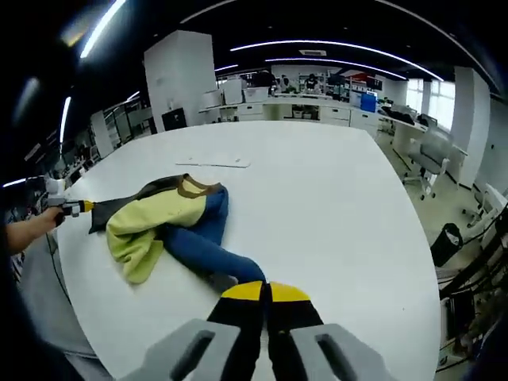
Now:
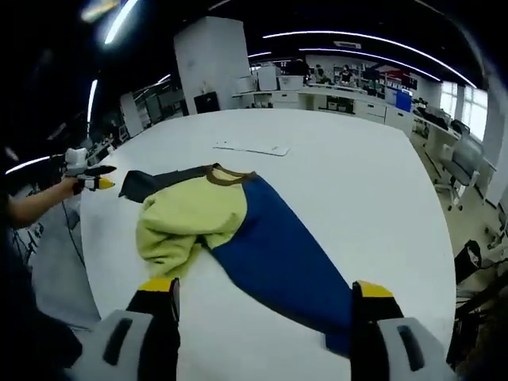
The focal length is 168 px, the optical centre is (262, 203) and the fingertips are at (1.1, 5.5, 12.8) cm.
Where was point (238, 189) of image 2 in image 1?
[203, 200]
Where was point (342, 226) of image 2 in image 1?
[307, 227]
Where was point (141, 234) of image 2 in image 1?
[114, 243]
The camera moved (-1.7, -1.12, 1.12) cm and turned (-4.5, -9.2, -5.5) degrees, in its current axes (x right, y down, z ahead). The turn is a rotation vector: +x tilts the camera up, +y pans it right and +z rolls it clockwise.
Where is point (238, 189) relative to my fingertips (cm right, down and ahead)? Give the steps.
Match in image 1: (203, 200)
Lens distortion: small
With the camera's turn undone = (203, 200) rotated by (4.5, 9.2, 5.5) degrees = (233, 183)
Shift in y = 183 - 189 = -6 px, too small to triangulate
Depth by eye ≈ 33.4 cm
Right of the camera = (x - centre x) · depth / focal length = (238 - 262) · 33.4 / 168 = -4.8 cm
Down from the camera = (y - centre y) · depth / focal length = (189 - 203) · 33.4 / 168 = -2.8 cm
Offset = (right, down, depth) - fingertips = (-4.8, -2.8, 33.4) - (1.1, 5.5, 12.8) = (-5.9, -8.3, 20.6) cm
Would closing now pinch that exact spot? no
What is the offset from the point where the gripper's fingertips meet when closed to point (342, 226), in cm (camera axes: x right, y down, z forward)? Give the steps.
Match in image 1: (307, 227)
Lens distortion: small
With the camera's turn undone = (307, 227) rotated by (4.5, 9.2, 5.5) degrees = (335, 220)
Shift in x = 335 - 342 = -7 px, too small to triangulate
Depth by eye ≈ 24.8 cm
Right of the camera ≈ 12.9 cm
Down from the camera ≈ 3.7 cm
Offset = (right, down, depth) - fingertips = (12.9, 3.7, 24.8) - (1.1, 5.5, 12.8) = (11.8, -1.8, 12.0) cm
Would closing now pinch that exact spot? no
